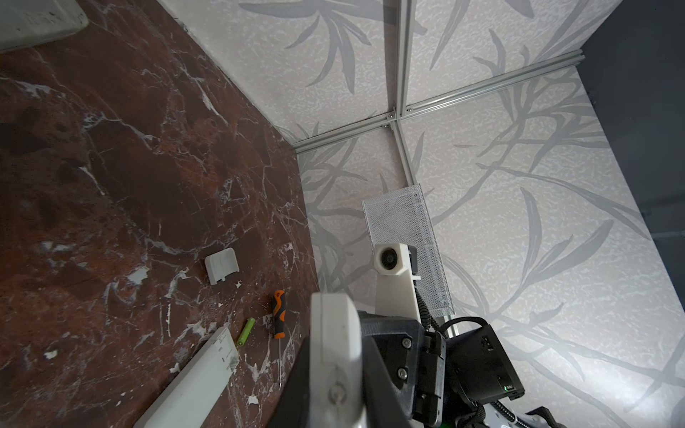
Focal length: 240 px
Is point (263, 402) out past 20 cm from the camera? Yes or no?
yes
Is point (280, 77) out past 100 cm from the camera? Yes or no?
no
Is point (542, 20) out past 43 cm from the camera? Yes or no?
yes
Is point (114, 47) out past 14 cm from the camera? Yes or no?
yes
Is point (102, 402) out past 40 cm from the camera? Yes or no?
no
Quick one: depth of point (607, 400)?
62.6 cm
